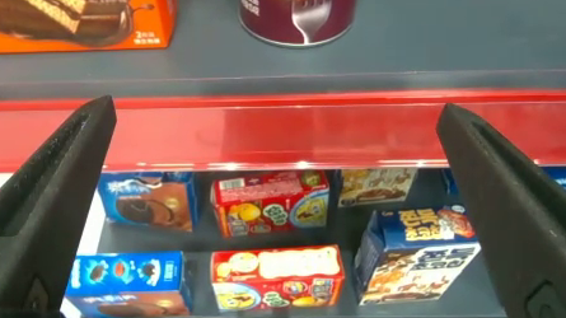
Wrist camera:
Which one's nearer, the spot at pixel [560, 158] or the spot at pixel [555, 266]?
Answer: spot at pixel [555, 266]
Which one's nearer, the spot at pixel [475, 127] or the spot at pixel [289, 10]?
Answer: spot at pixel [475, 127]
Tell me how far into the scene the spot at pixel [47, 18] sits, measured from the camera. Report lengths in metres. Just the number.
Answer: 0.201
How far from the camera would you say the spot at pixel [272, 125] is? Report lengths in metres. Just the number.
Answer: 0.205
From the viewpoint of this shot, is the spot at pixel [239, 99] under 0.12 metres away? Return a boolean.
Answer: False
